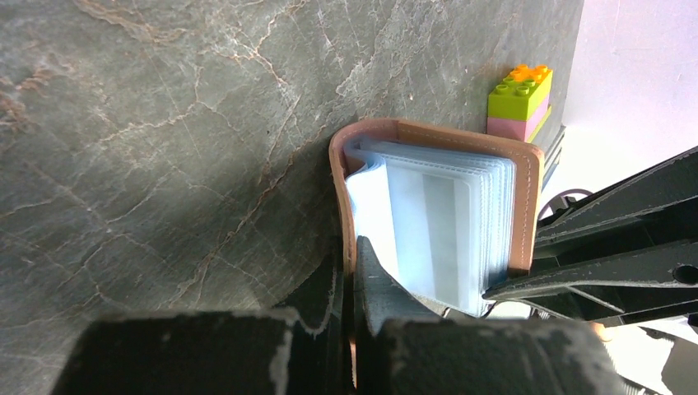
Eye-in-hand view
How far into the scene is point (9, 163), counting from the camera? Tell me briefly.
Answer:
7.4 cm from the camera.
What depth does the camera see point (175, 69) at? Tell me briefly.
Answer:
Maybe 9.5 cm.
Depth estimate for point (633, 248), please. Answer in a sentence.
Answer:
The depth is 17.9 cm.
